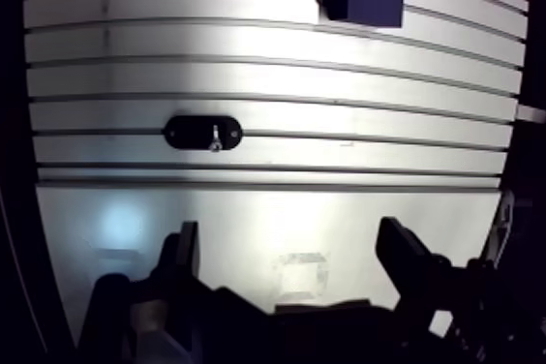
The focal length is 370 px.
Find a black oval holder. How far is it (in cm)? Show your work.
Pixel: (183, 132)
Opposite edges: (162, 133), (243, 133)
Apparent span = 243 - 162 = 81 px
Actual span ≈ 10.9 cm
Distance = focal length * actual span / apparent span = 370 * 10.9 / 81 = 49.8 cm
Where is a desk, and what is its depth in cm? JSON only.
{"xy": [300, 96], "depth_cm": 49.1}
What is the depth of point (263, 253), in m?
0.57
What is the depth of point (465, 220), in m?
0.56
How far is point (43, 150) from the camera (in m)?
0.50
